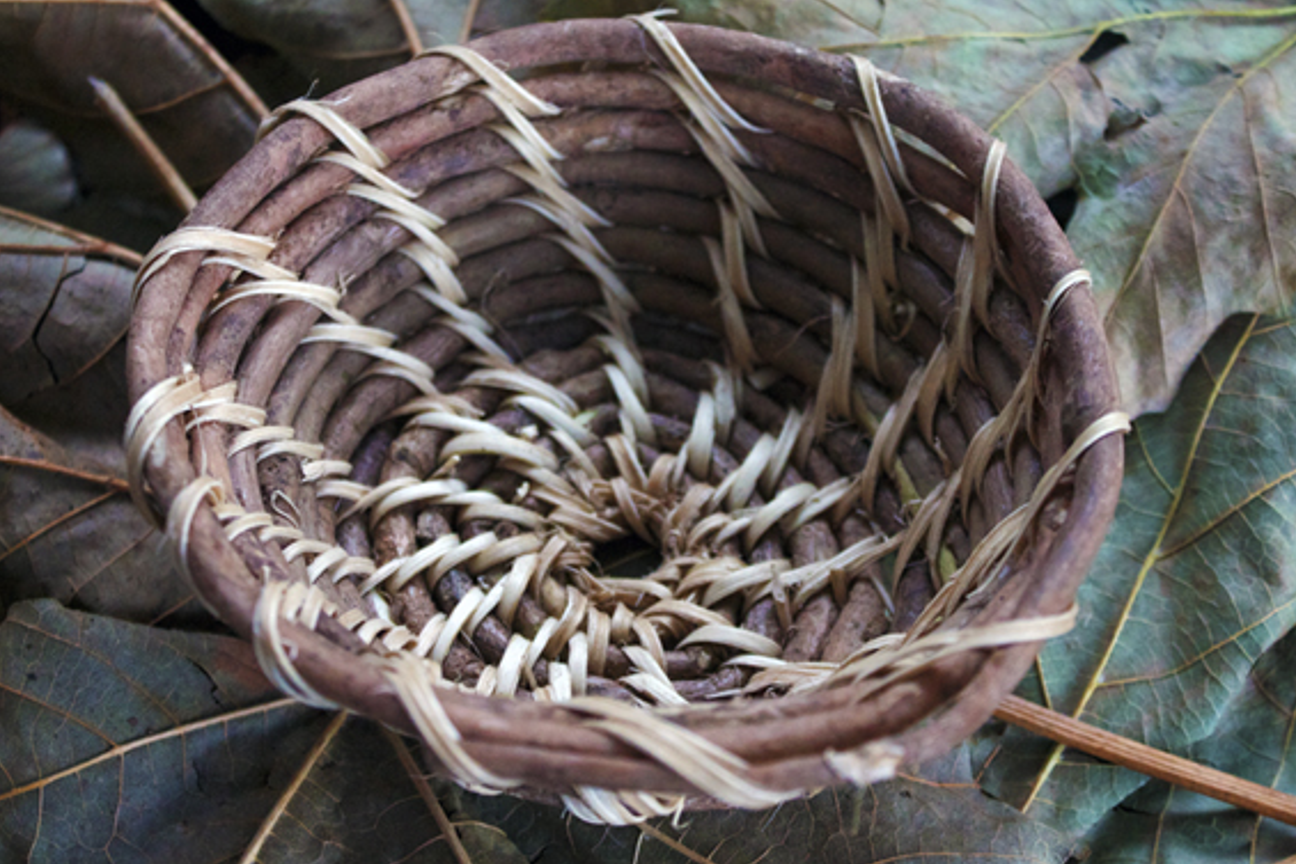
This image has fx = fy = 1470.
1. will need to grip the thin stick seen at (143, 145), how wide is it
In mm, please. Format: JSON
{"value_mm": 3}
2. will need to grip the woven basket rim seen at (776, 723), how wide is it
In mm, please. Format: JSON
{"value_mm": 133}
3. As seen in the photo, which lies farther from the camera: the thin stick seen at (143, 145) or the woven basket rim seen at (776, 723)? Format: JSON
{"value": "thin stick"}
